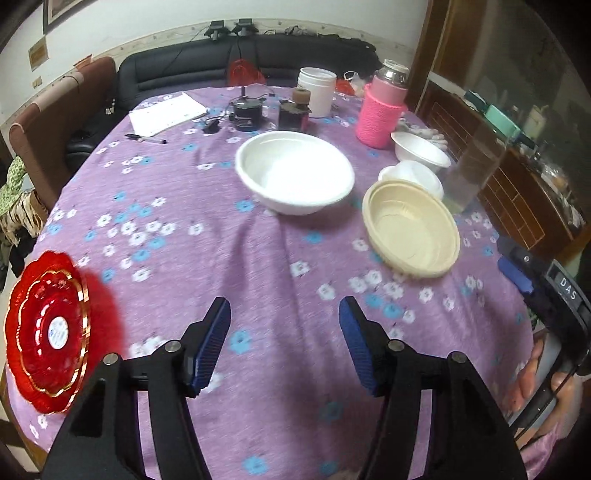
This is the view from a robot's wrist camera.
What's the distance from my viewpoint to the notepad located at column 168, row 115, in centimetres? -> 43 centimetres.
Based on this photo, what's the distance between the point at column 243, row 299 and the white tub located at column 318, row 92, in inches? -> 17 inches.
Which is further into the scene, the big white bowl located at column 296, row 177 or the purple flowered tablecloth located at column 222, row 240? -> The big white bowl.
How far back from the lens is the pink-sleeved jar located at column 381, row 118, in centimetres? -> 35 centimetres.
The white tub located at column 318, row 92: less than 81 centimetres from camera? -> Yes.
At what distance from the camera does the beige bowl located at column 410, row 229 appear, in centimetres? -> 29 centimetres.
